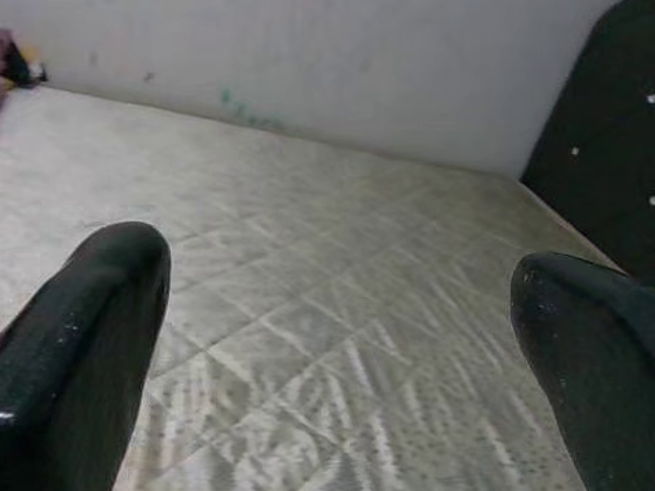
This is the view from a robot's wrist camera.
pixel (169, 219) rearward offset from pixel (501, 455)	21.8 cm
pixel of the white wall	(318, 8)
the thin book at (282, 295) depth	no thin book in view
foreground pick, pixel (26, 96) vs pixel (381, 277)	pixel (381, 277)
